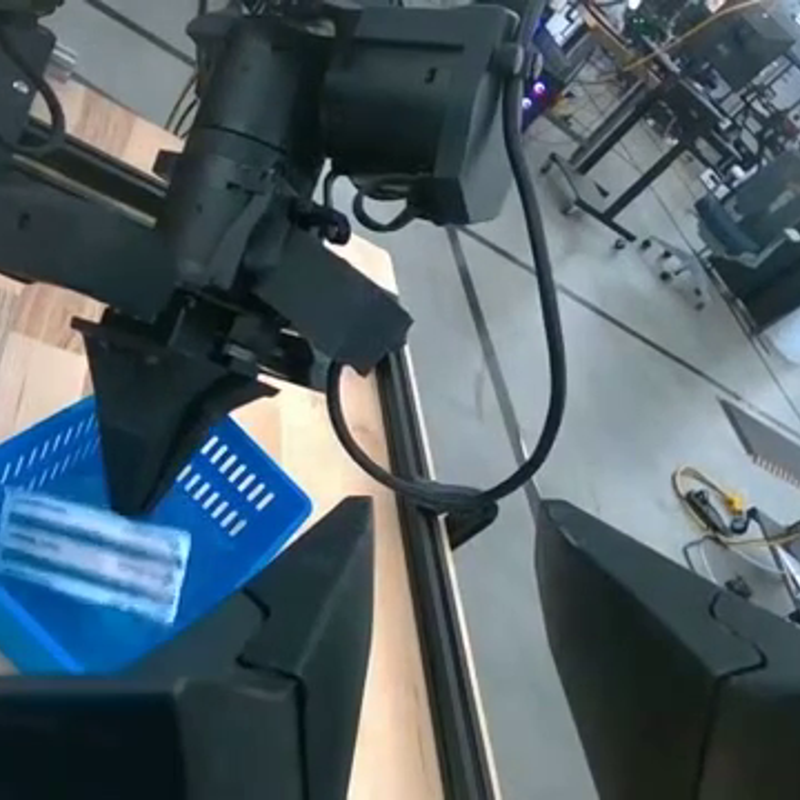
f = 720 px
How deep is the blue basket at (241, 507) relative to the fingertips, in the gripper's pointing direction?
253mm forward.
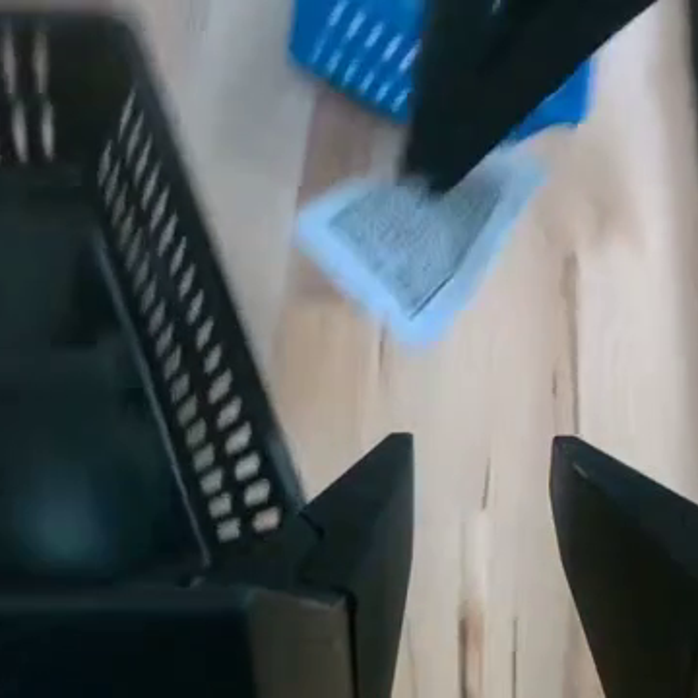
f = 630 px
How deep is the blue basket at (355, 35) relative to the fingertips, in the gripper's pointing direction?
145mm forward.
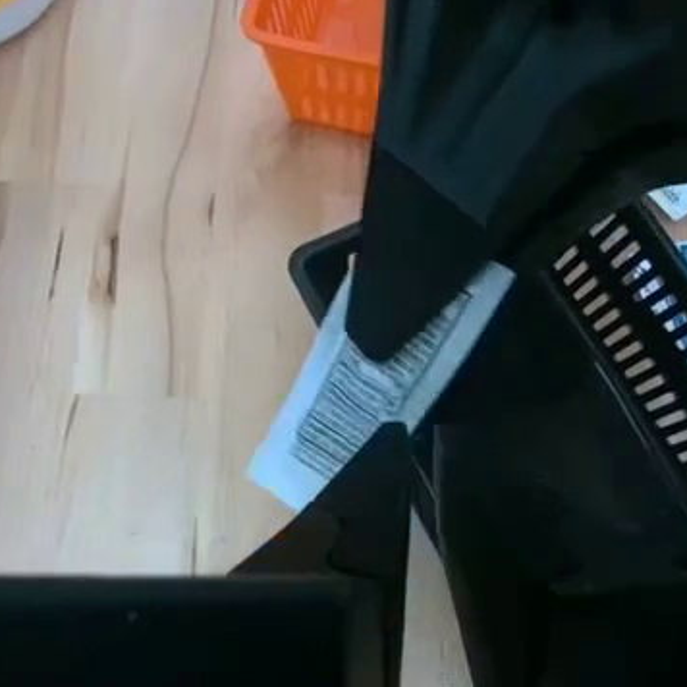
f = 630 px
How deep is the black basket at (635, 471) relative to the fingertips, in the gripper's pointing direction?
103mm forward.
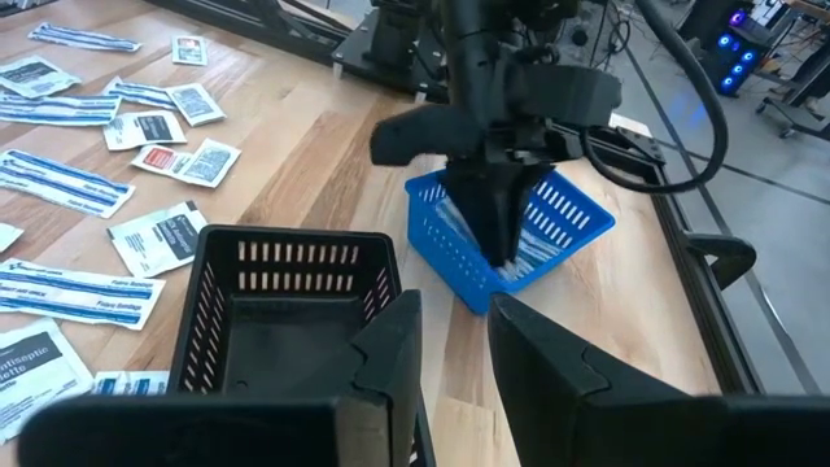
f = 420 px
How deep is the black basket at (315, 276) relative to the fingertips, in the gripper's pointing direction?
156mm forward.
